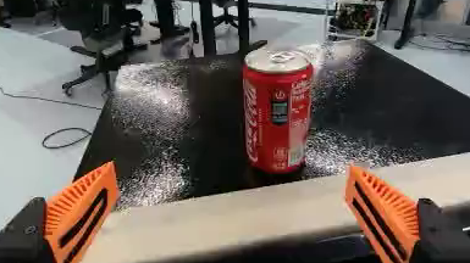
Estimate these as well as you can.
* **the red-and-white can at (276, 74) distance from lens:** 22.8 cm
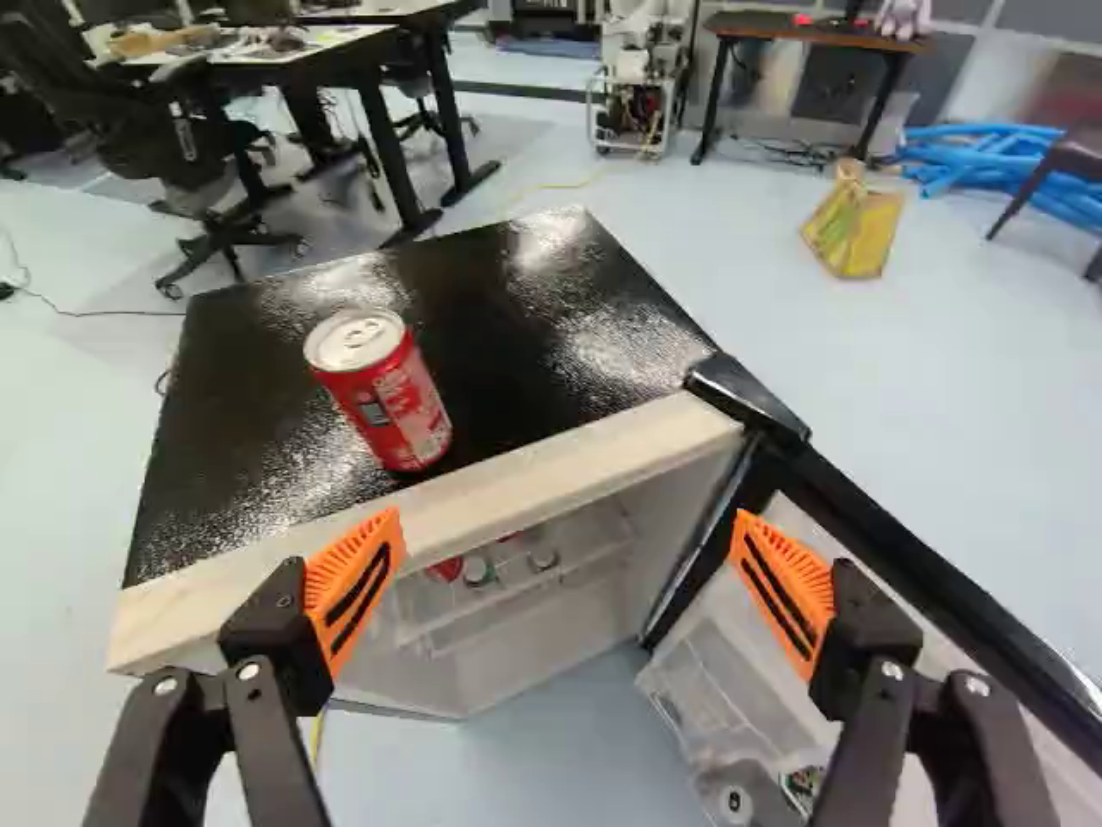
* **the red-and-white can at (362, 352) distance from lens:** 23.0 cm
